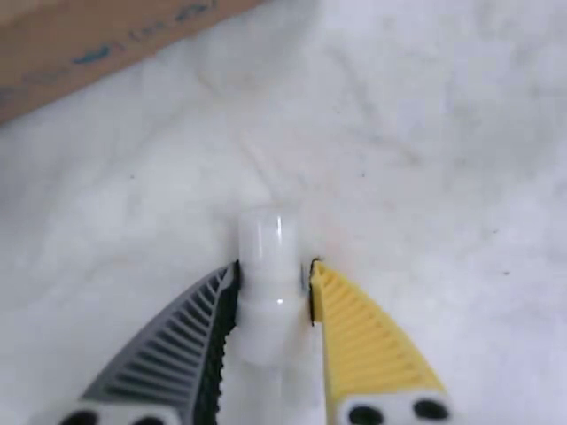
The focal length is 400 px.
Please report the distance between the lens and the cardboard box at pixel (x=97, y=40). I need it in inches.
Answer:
3.4 inches.
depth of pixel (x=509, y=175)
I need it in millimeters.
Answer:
132 millimeters.
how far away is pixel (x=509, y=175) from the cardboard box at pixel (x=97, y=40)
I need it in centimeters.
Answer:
12.6 centimeters.
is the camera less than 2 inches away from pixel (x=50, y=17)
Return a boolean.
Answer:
False
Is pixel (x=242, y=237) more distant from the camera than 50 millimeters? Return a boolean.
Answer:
True
